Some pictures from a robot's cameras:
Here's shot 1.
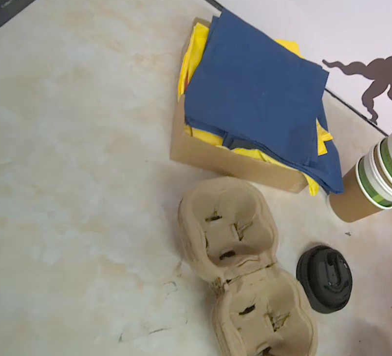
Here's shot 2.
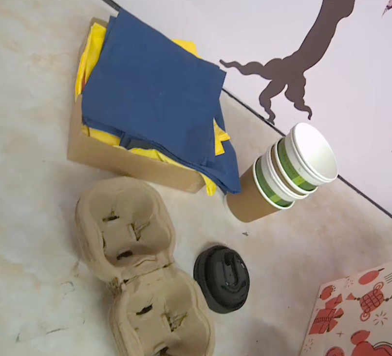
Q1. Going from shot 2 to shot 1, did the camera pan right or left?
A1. left

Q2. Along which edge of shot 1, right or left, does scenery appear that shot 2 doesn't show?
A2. left

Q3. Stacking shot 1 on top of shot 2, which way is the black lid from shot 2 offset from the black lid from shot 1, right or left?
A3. left

